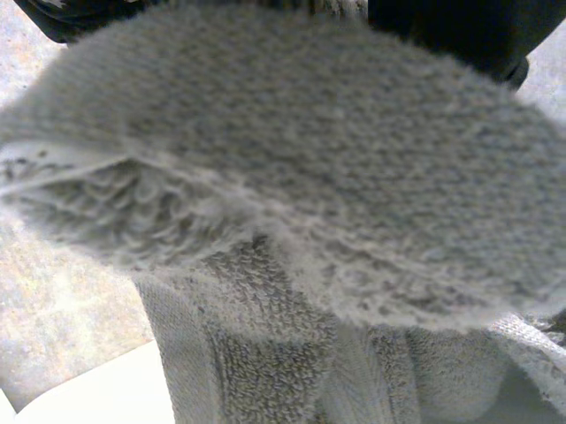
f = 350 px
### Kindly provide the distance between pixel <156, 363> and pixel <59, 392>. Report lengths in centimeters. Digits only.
18.5

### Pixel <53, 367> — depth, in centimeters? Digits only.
61.1

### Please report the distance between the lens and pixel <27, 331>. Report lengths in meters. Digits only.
0.591

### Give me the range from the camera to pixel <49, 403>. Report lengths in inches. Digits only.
22.4

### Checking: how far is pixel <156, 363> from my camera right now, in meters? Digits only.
0.572

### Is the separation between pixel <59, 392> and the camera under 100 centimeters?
Yes.

